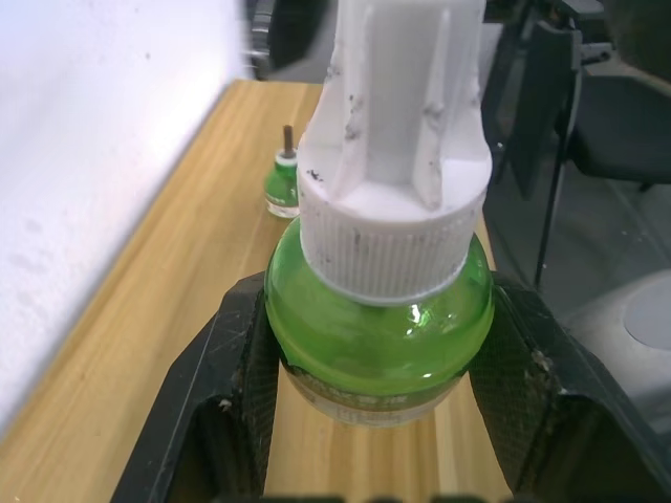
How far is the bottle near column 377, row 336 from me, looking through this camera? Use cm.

6.3 centimeters

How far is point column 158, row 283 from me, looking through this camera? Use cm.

30.8 centimeters

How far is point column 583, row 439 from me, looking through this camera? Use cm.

5.9 centimeters

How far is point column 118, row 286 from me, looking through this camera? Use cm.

30.8 centimeters

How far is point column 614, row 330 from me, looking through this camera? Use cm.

30.1 centimeters

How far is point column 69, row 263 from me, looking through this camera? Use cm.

29.1 centimeters

